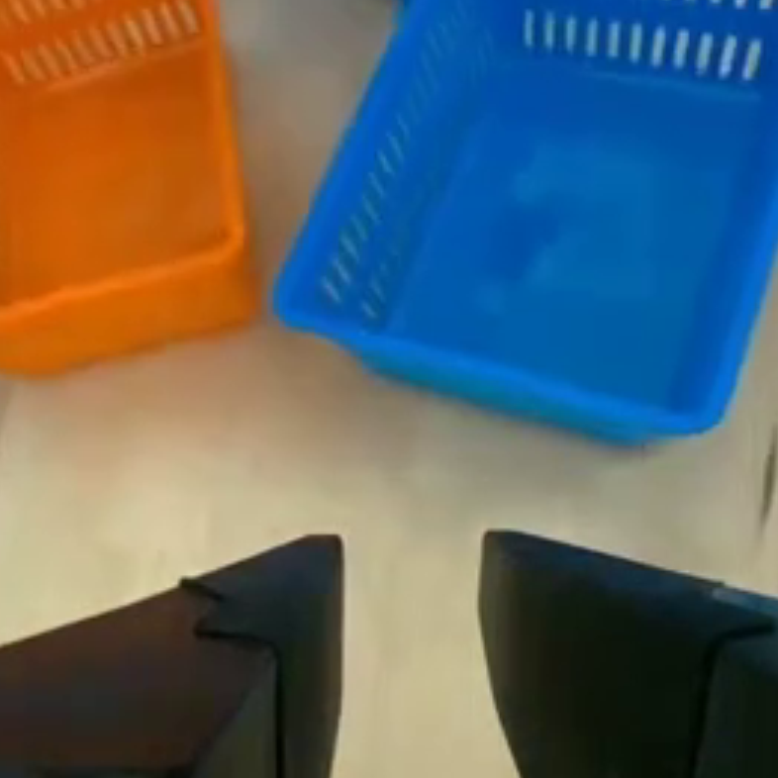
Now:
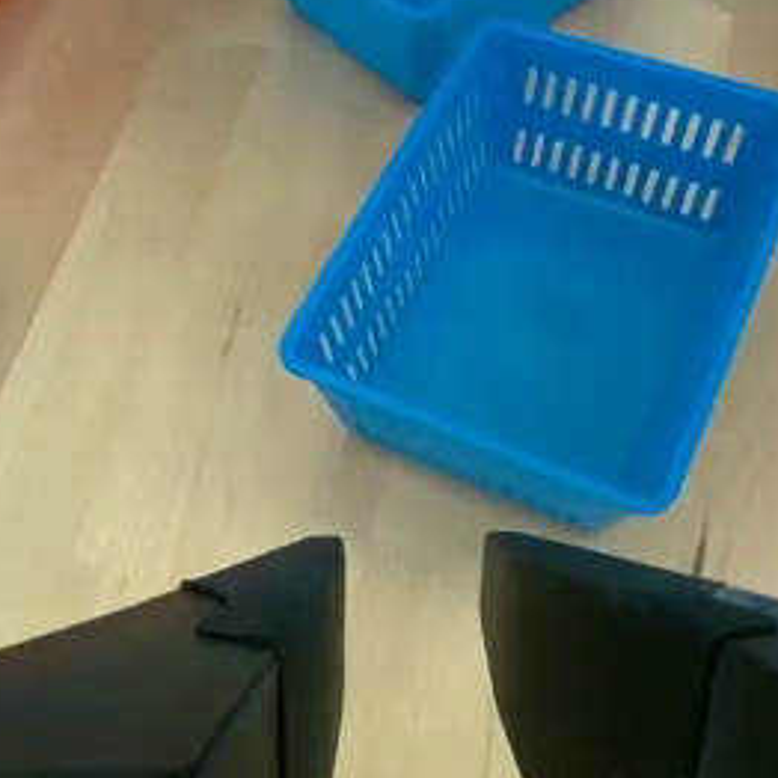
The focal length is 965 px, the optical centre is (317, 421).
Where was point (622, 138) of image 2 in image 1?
[640, 0]
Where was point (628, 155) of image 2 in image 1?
[650, 19]
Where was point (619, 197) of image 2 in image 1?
[647, 68]
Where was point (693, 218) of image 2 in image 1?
[734, 78]
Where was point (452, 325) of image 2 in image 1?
[475, 241]
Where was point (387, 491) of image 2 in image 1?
[421, 432]
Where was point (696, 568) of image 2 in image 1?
[767, 477]
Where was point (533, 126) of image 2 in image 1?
[539, 4]
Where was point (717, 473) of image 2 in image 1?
out of view
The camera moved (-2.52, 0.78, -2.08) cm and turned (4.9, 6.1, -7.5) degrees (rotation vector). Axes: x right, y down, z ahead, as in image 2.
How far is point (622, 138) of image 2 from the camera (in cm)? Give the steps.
In image 1: (640, 0)
Lens distortion: small
With the camera's turn undone = (640, 0) rotated by (-4.9, -6.1, 7.5) degrees = (565, 142)
Shift in x = 565 - 622 = -57 px
Pixels from centre = 565 - 317 = 248 px
Depth = (focal length * move right - pixels from centre * move ahead) / shift = (965 * (-2.52) - 248 * (-2.08)) / (-57) = (-2431.8 - (-515.84)) / (-57) = -1915.96 / (-57) = 33.6 cm
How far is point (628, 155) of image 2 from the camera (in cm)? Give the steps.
In image 1: (650, 19)
Lens distortion: small
With the camera's turn undone = (650, 19) rotated by (-4.9, -6.1, 7.5) degrees = (572, 161)
Shift in x = 572 - 628 = -56 px
Pixels from centre = 572 - 317 = 255 px
Depth = (focal length * move right - pixels from centre * move ahead) / shift = (965 * (-2.52) - 255 * (-2.08)) / (-56) = (-2431.8 - (-530.4)) / (-56) = -1901.4 / (-56) = 34.0 cm
